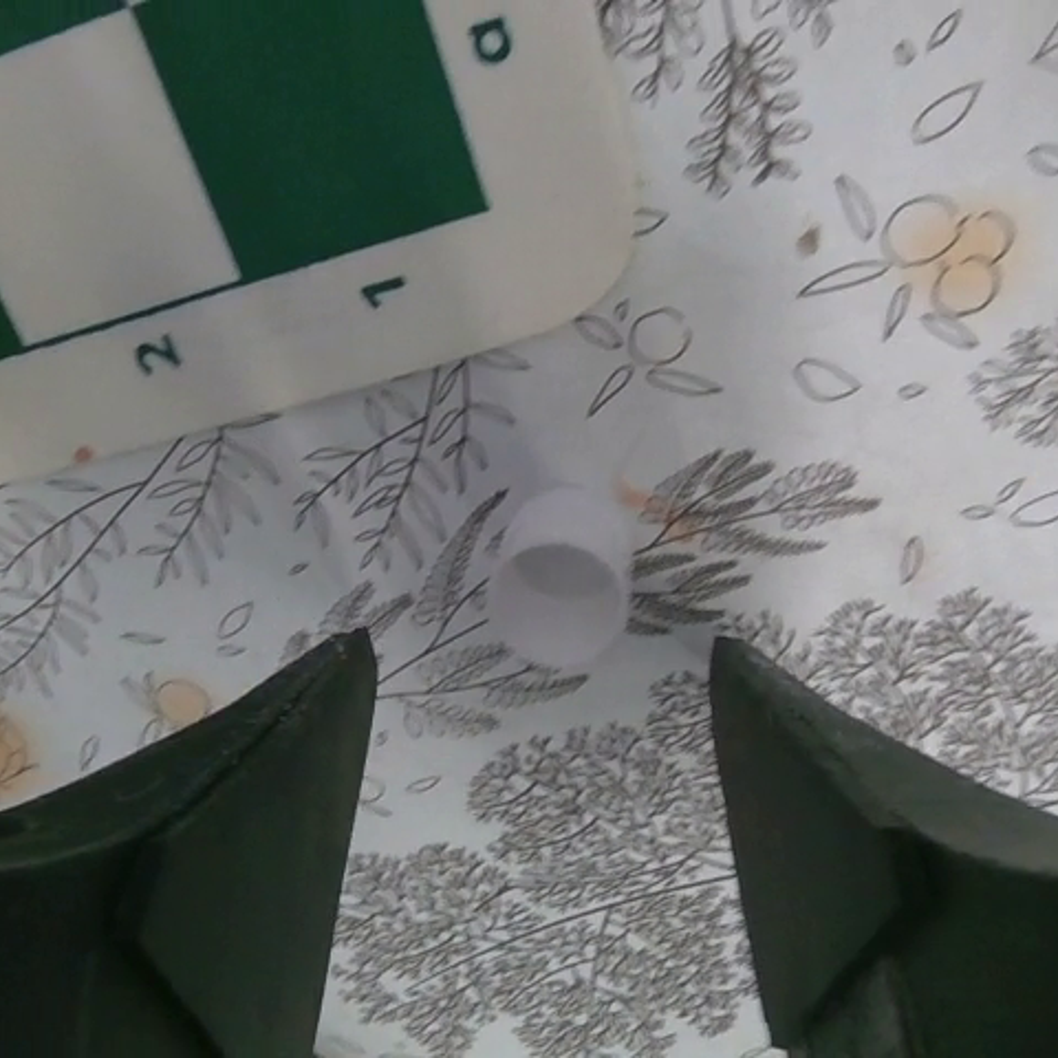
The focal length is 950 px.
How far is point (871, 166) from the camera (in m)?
0.122
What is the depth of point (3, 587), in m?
0.164
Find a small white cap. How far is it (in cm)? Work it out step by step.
Pixel: (565, 560)
Opposite edges: (558, 488), (558, 666)
Apparent size = 666 - 488 = 178 px
Actual size ≈ 2.9 cm
Depth = focal length · actual size / apparent size = 950 · 2.9 / 178 = 15.5 cm
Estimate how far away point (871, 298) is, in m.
0.128
